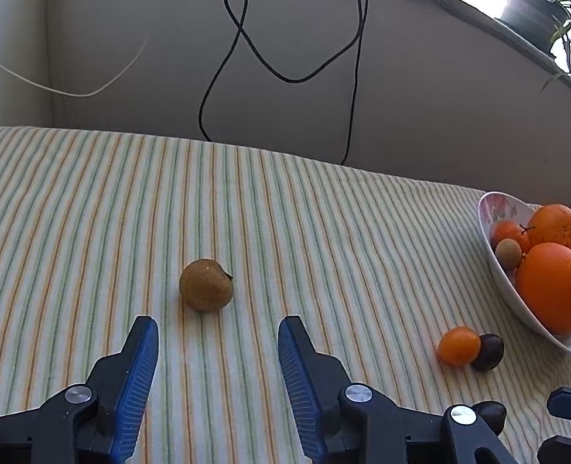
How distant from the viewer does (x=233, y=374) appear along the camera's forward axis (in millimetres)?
157

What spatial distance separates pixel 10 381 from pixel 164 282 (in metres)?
0.095

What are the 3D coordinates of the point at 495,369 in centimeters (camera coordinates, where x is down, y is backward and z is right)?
(9.1, -20.3, 14.8)

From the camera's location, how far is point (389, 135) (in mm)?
520

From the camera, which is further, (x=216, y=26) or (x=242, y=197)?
(x=216, y=26)

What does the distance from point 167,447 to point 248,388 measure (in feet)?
0.153

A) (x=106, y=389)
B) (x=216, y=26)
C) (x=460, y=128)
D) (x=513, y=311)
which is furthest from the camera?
(x=460, y=128)

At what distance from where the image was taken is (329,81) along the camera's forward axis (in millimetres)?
443

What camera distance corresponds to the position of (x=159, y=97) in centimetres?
41.5

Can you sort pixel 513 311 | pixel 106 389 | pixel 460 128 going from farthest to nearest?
1. pixel 460 128
2. pixel 513 311
3. pixel 106 389

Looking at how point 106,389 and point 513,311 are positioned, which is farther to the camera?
point 513,311

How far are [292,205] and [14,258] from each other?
0.593ft

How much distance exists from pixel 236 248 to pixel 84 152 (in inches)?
5.37

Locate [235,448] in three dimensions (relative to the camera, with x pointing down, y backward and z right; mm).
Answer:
(92, -132, -18)

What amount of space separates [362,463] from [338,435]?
0.012 meters

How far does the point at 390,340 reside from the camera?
0.197 m

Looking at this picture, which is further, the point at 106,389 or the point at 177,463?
the point at 177,463

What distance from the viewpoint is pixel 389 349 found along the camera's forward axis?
19.3 centimetres

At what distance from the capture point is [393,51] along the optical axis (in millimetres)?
425

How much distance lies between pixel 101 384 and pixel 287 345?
0.054 m

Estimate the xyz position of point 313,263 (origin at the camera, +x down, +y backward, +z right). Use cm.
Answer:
(1.9, -21.8, 1.7)

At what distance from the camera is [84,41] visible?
1.109 feet

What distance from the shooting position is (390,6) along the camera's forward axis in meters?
0.378
